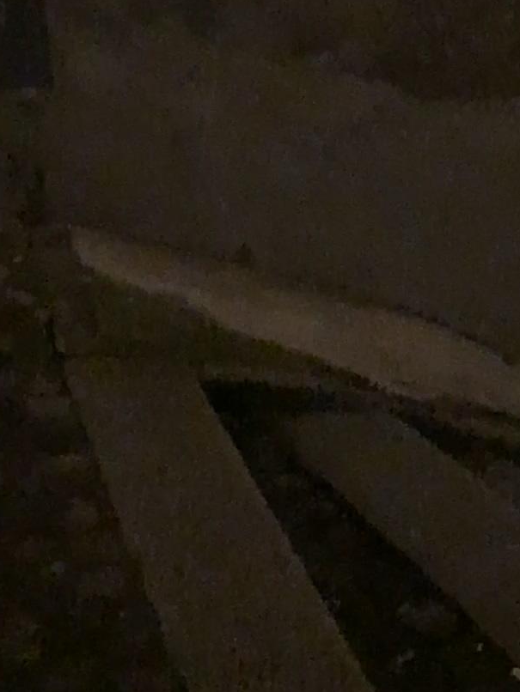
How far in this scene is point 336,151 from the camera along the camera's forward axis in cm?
364

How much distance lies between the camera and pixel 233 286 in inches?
149

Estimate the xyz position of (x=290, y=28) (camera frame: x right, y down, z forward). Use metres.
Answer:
(0.08, -0.82, 3.52)

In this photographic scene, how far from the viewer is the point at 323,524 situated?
2.72m

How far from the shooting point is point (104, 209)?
3.79m

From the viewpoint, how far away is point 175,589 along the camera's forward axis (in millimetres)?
2311

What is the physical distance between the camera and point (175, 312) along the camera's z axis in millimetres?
3619

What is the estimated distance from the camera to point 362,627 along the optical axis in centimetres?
241

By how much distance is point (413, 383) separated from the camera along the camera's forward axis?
3.57 meters

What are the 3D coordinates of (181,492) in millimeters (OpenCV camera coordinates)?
(-148, 281, 2663)

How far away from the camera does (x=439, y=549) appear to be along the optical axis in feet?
8.74
